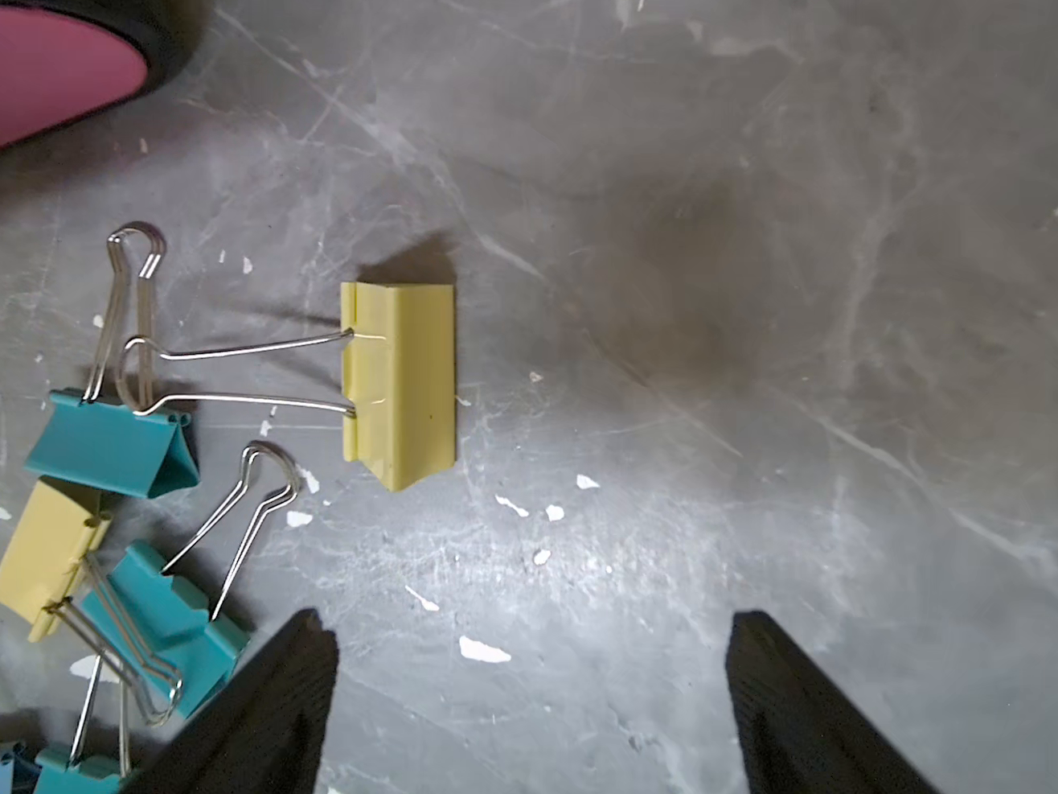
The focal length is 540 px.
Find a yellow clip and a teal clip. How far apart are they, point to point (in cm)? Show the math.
Yellow clip: pixel (63, 526), depth ≈ 18.2 cm
Teal clip: pixel (111, 450), depth ≈ 17.7 cm
Gap in the image plane ≈ 3.2 cm
Depth gap = 18.2 − 17.7 = 0.5 cm
Total distance = √(gap in the image plane² + depth gap²) = √(3.2² + 0.5²) = 3.2 cm
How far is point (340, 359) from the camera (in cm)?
17.0
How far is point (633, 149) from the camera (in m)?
0.144
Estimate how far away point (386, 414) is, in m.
0.148
